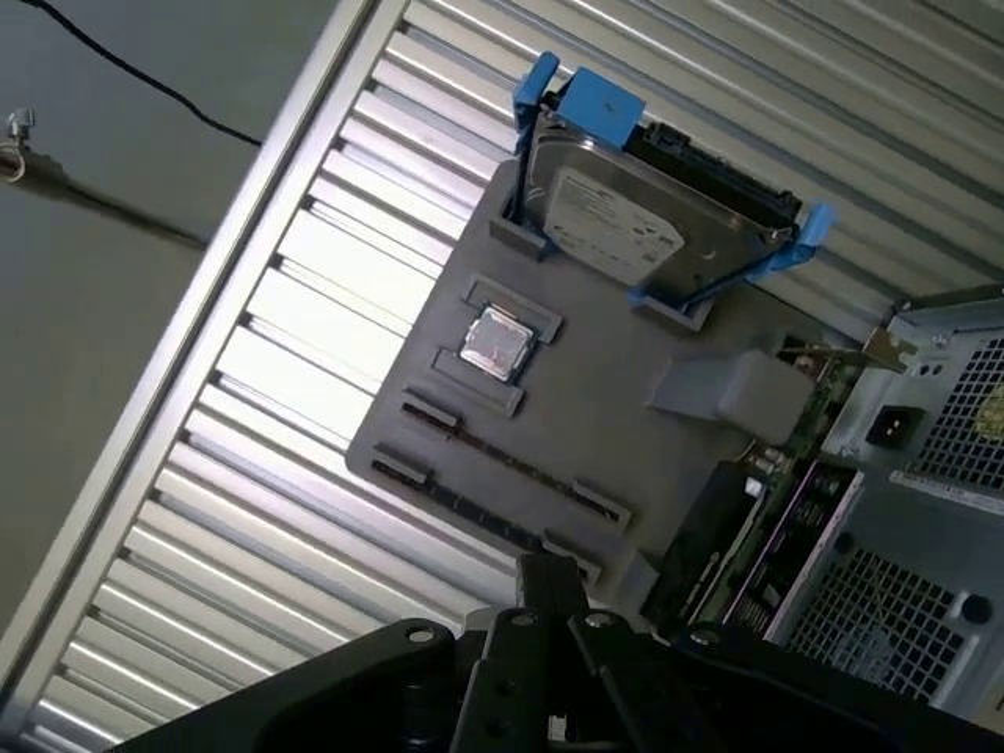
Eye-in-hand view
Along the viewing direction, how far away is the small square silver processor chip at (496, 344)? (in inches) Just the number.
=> 13.8
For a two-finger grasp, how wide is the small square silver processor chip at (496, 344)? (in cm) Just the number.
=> 3.5
